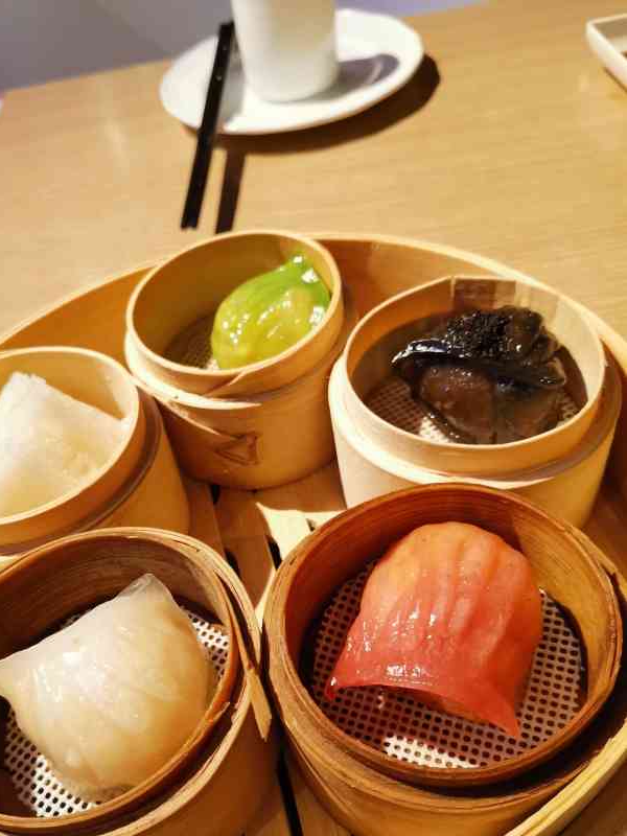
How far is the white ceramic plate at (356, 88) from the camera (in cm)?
50.5
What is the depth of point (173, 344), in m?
0.250
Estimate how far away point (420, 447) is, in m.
0.217
